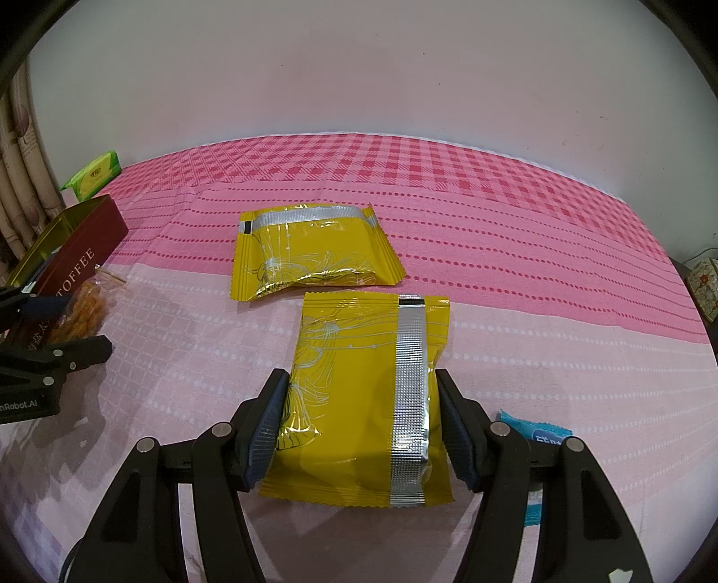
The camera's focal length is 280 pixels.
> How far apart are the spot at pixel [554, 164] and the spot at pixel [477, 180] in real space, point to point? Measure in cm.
The distance is about 20 cm.
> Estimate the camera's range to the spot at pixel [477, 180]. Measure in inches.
Depth: 10 in.
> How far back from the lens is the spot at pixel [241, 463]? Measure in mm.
That's 62 mm.
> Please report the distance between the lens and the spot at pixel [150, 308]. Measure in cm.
Close to 15 cm.
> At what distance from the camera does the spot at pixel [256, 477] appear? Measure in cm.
It's 7 cm away.
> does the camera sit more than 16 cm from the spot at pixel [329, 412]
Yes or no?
no
